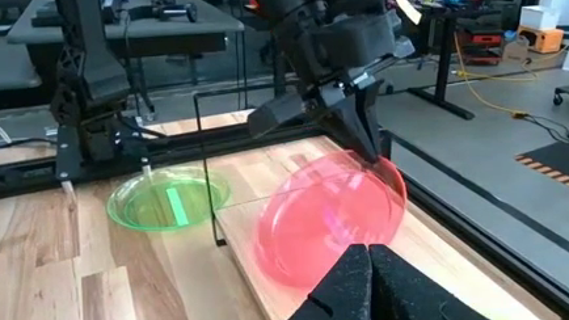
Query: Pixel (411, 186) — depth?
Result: It's roughly 57.7 cm from the lens.
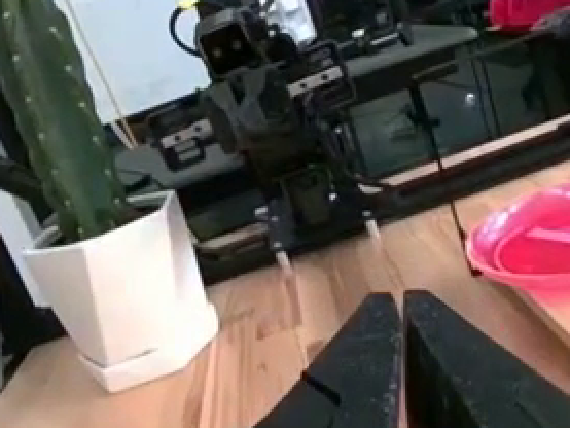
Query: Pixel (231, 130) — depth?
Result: It's roughly 59.1 cm from the lens.
